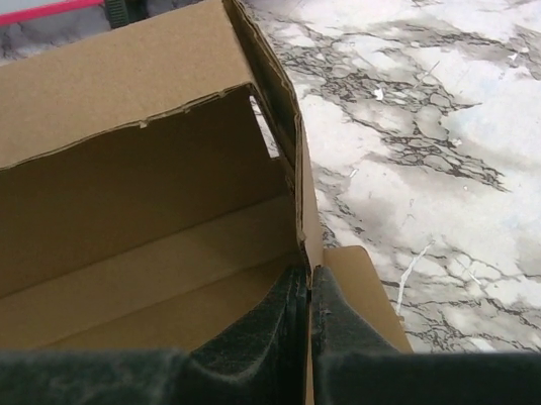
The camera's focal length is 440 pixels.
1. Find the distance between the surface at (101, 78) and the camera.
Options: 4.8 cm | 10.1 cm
10.1 cm
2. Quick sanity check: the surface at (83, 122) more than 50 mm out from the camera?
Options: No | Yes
Yes
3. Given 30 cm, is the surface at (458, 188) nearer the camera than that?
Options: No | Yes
Yes
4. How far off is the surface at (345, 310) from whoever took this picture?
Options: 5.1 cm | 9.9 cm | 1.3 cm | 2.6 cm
9.9 cm
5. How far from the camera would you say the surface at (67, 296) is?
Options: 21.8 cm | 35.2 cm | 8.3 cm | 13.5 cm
21.8 cm
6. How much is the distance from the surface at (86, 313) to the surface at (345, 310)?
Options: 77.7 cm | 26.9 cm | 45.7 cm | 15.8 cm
15.8 cm
